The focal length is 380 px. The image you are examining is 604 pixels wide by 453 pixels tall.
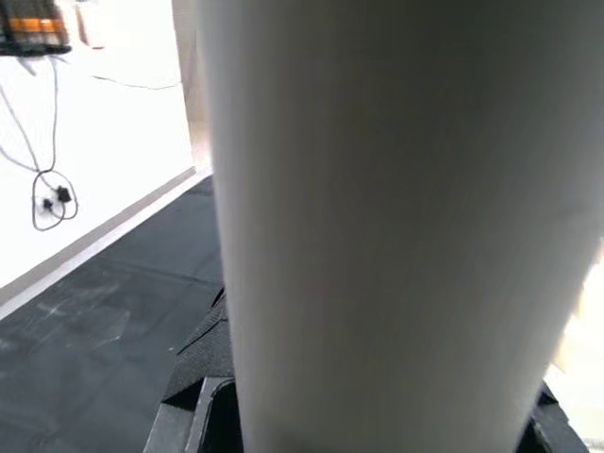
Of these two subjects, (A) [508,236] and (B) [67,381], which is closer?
(A) [508,236]

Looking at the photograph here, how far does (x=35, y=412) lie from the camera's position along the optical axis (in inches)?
11.94

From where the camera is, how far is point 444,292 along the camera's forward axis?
0.046 m

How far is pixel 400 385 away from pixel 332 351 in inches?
0.41

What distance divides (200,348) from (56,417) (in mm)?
317

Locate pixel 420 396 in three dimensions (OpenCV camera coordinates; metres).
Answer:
(0.016, 0.024, 0.053)

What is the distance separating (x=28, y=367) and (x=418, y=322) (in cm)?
40.8

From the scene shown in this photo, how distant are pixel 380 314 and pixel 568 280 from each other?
0.083 feet

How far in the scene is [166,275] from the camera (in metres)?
0.463

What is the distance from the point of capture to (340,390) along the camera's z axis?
0.176 feet

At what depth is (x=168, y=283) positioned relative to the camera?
44.8cm

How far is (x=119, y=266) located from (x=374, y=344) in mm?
491

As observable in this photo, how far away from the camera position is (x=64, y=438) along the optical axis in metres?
0.286

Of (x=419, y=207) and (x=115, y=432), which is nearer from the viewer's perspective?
(x=419, y=207)

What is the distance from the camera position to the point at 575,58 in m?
0.038

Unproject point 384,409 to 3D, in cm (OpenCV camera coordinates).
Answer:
(1.1, 2.6, 5.4)

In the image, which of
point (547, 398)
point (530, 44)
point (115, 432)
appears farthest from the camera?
point (115, 432)

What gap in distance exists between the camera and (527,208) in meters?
0.043

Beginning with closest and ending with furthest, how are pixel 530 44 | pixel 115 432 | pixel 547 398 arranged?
pixel 530 44
pixel 547 398
pixel 115 432

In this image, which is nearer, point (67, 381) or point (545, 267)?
point (545, 267)

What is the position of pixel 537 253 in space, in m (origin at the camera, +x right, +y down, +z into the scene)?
(0.028, 0.004, 0.046)

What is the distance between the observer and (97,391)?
1.052ft
